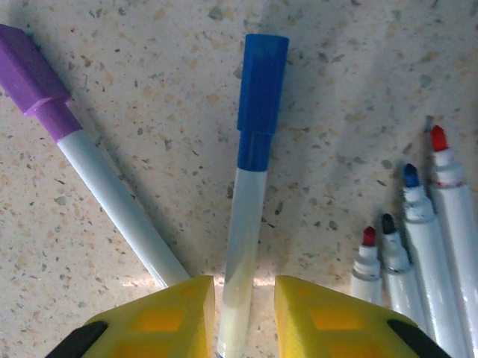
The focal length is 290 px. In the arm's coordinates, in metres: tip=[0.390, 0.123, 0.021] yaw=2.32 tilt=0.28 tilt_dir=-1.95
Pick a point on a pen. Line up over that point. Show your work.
Pen: at (243, 245)
Where the gripper would land: (245, 286)
Offset right in the image ≈ -0.001 m
Offset up in the image ≈ 0.016 m
Image right, in the arm's axes = (cos(yaw), sin(yaw)) = (cos(2.32), sin(2.32)) = (-0.681, 0.732)
Image up, in the arm's axes = (-sin(yaw), cos(yaw)) = (-0.732, -0.681)
Move = offset right × image right + offset up × image up = -0.001 × (-0.681, 0.732) + 0.016 × (-0.732, -0.681) = (-0.011, -0.012) m
Target = tip + move = (0.390, 0.123) + (-0.011, -0.012) = (0.379, 0.111) m
Length of the move = √((-0.011)² + (-0.012)²) = 0.016 m
Already lined up (within 0.02 m)? 0.016 < 0.02, so yes
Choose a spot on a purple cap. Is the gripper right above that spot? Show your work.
Purple cap: at (30, 74)
Where the gripper would land: (245, 286)
Offset right in the image ≈ -0.060 m
Offset up in the image ≈ 0.066 m
Image right, in the arm's axes = (cos(yaw), sin(yaw)) = (cos(2.32), sin(2.32)) = (-0.681, 0.732)
Image up, in the arm's axes = (-sin(yaw), cos(yaw)) = (-0.732, -0.681)
Move = offset right × image right + offset up × image up = -0.060 × (-0.681, 0.732) + 0.066 × (-0.732, -0.681) = (-0.007, -0.089) m
Target = tip + move = (0.390, 0.123) + (-0.007, -0.089) = (0.383, 0.034) m
Length of the move = √((-0.007)² + (-0.089)²) = 0.089 m
Lined up (within 0.02 m)? 0.089 ≥ 0.02, so no
